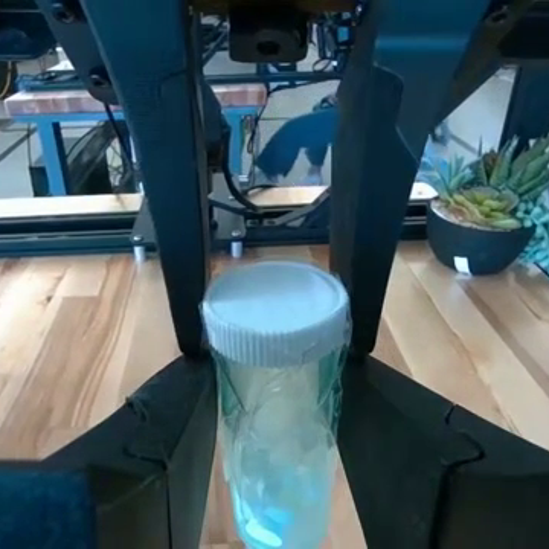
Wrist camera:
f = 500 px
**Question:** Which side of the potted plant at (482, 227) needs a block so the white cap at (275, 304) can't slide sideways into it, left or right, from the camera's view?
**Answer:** left

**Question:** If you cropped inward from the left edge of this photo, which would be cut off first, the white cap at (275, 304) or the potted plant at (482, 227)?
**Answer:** the white cap

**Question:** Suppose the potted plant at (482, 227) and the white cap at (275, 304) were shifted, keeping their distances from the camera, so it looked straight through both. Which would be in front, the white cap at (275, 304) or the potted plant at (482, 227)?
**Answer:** the white cap

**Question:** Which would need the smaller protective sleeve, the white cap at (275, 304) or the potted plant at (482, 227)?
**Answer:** the white cap

